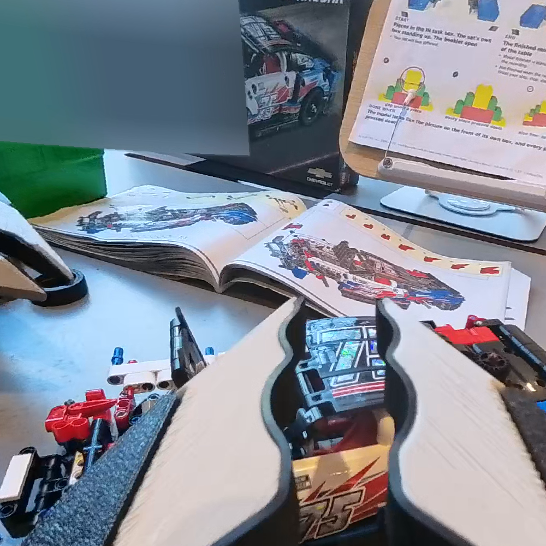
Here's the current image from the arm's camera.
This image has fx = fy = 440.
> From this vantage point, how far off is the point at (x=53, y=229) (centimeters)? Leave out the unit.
50.0
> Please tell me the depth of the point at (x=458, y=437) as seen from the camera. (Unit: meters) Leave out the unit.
0.074
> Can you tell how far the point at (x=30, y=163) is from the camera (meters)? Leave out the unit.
0.536
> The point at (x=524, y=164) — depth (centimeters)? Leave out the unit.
48.7
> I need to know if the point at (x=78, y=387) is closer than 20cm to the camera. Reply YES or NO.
NO
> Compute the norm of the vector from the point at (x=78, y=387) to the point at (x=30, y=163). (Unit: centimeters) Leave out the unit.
31.9
